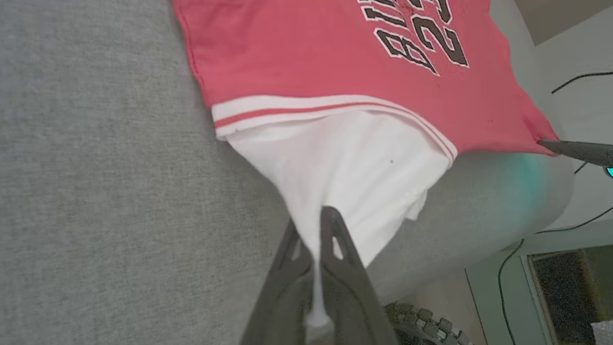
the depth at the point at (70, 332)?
12.6 centimetres.
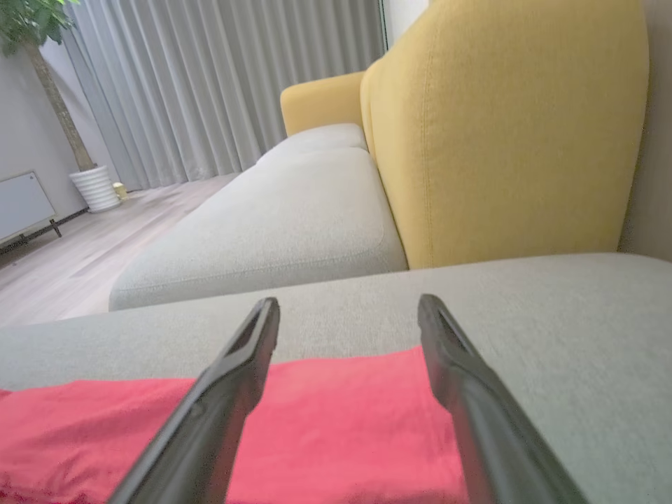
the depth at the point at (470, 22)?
40.5 centimetres.
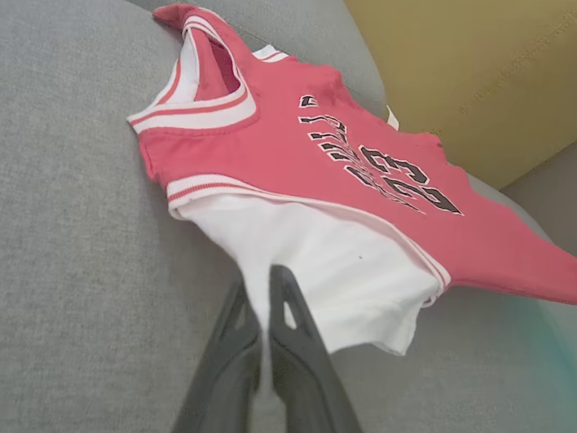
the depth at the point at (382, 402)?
22.3 centimetres.
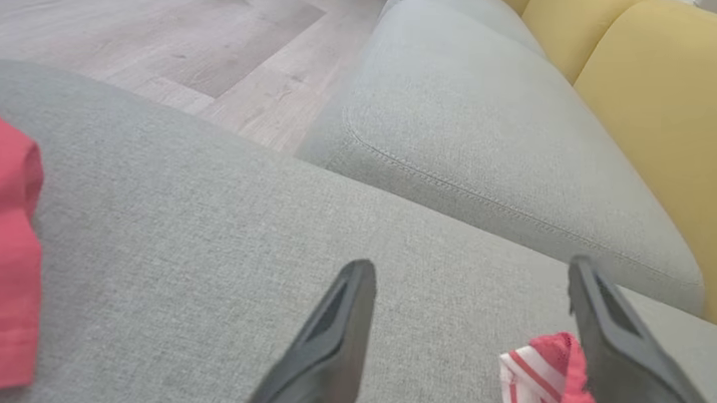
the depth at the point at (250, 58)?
150.4 centimetres.
